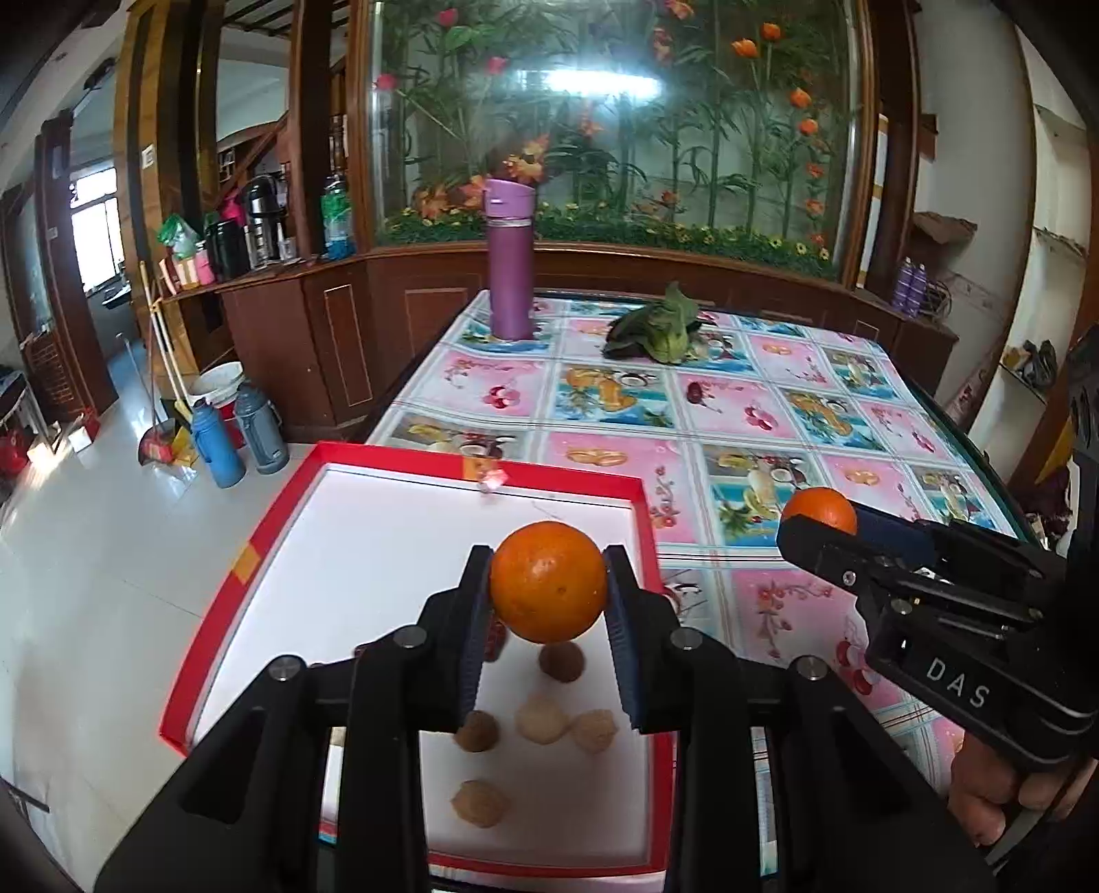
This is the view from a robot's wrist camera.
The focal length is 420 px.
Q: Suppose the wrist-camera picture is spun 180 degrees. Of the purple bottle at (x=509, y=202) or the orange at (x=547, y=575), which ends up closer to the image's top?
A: the orange
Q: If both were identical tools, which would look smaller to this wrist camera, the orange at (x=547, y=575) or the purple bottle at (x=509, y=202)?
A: the purple bottle
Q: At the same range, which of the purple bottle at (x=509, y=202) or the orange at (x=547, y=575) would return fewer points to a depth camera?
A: the orange
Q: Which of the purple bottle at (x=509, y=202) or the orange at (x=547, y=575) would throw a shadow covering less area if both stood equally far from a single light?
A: the orange
